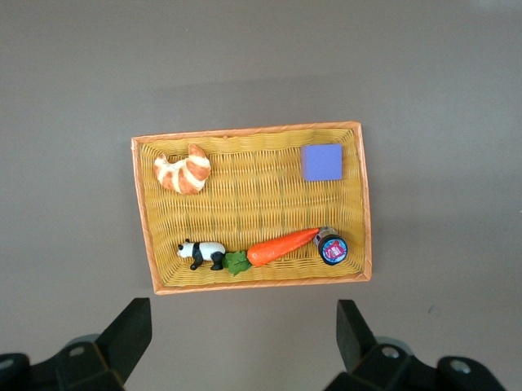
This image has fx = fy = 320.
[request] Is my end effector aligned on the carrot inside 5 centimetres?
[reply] no
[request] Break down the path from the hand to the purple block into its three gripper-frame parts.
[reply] right by 10.8 centimetres / up by 9.4 centimetres / forward by 38.3 centimetres
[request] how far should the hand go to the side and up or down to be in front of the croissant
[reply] left by 12.8 centimetres / up by 6.9 centimetres
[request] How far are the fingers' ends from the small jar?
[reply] 39.1 centimetres
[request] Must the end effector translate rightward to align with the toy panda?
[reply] no
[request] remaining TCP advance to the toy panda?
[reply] 42.3 centimetres
